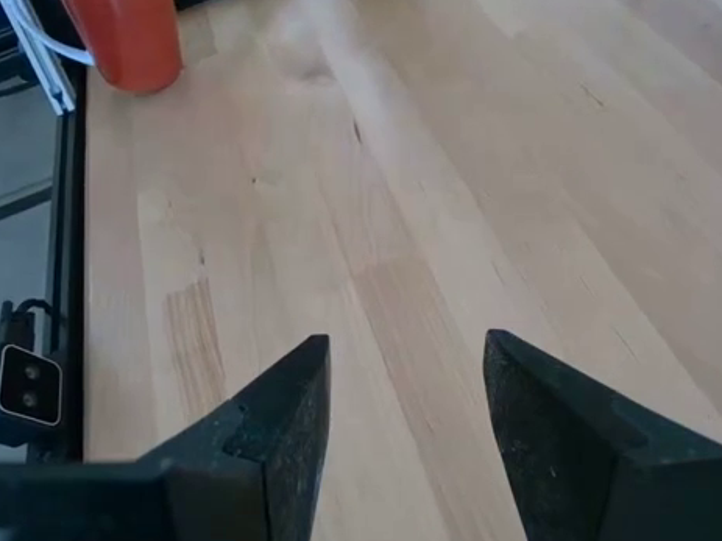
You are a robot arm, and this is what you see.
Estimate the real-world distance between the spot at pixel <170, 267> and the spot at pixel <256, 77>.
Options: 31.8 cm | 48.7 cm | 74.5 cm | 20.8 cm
20.8 cm

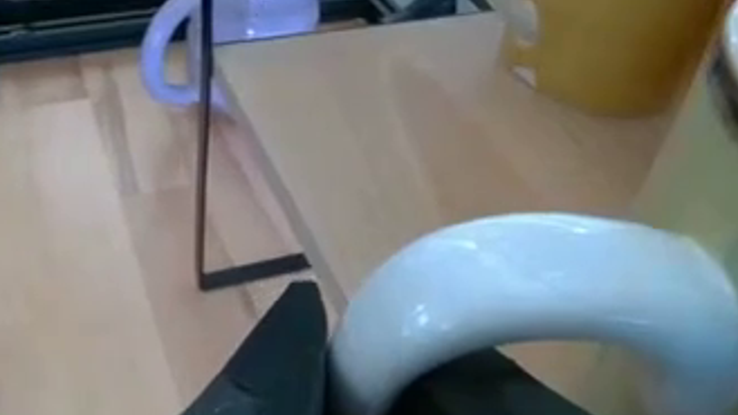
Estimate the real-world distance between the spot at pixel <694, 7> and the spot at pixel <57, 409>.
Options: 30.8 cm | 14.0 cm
30.8 cm

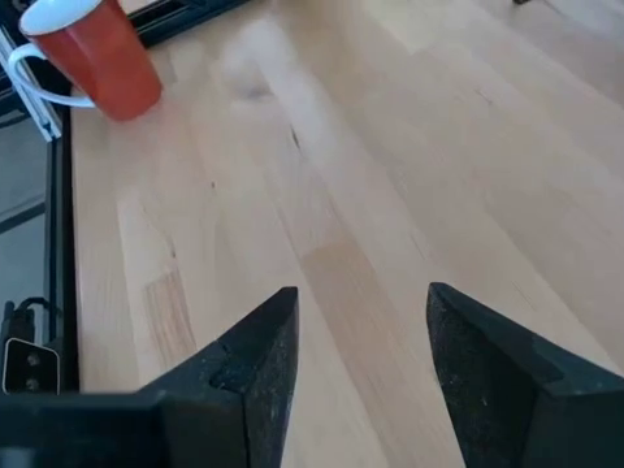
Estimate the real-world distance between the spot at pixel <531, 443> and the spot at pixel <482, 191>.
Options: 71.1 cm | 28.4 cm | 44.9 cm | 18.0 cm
28.4 cm

